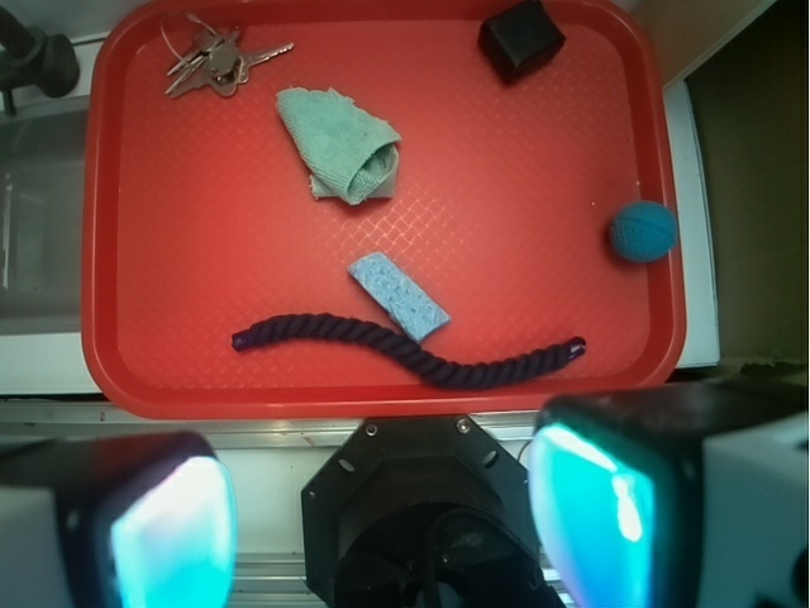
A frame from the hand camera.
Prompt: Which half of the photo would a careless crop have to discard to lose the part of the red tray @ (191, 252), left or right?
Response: left

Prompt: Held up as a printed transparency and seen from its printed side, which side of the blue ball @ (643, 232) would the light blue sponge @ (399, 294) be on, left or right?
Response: left

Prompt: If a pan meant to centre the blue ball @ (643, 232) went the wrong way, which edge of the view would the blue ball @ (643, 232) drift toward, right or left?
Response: right

